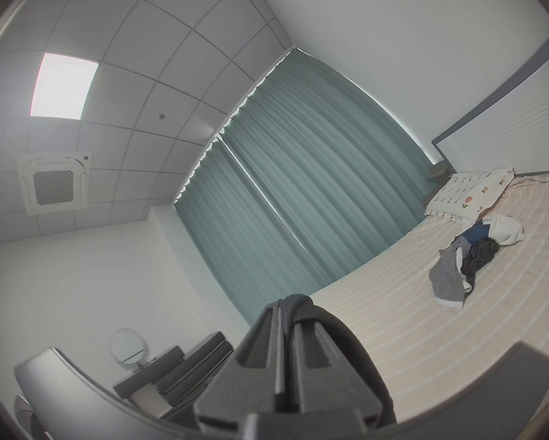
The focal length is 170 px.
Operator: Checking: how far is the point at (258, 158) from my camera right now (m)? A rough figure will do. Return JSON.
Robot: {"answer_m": 2.1}
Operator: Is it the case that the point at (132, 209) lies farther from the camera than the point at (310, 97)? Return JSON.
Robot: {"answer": true}
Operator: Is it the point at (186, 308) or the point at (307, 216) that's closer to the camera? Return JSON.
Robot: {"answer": "point at (307, 216)"}
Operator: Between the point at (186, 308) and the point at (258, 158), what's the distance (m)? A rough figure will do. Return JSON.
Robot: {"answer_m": 2.5}
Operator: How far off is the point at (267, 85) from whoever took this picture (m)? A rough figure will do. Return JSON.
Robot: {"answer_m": 1.9}
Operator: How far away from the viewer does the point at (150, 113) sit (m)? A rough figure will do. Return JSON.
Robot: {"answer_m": 1.4}
